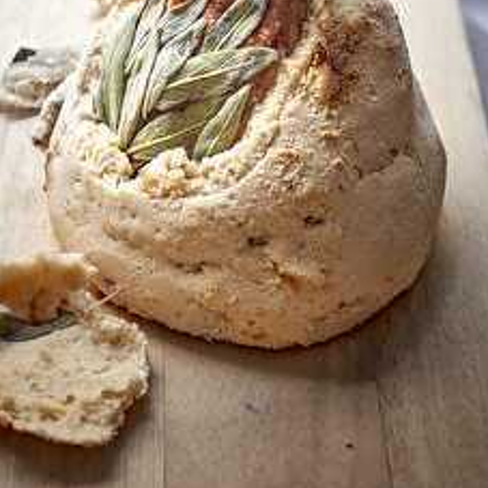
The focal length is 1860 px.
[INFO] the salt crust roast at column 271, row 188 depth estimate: 85cm.
